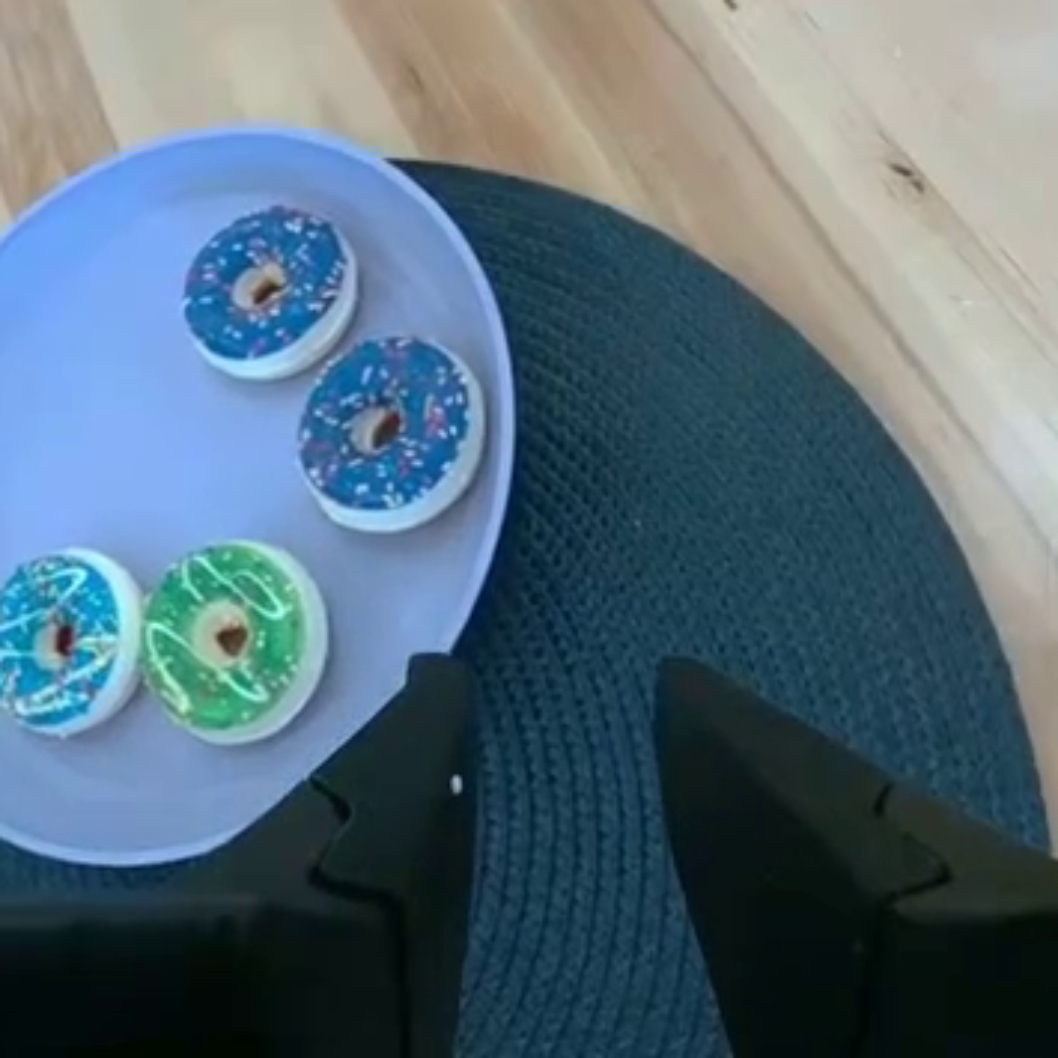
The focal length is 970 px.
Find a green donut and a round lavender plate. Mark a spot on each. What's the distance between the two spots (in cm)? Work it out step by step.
Green donut: pixel (236, 609), depth: about 23.5 cm
Round lavender plate: pixel (70, 436), depth: about 28.4 cm
Offset in the image plane: about 7.7 cm
Depth offset = 28.4 - 23.5 = 4.9 cm
Distance = sqrt(offset in the image plane^2 + depth offset^2) = sqrt(7.7^2 + 4.9^2) = 9.1 cm
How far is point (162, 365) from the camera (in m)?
0.28
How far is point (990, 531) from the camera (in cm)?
20.8
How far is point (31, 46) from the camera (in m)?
0.35
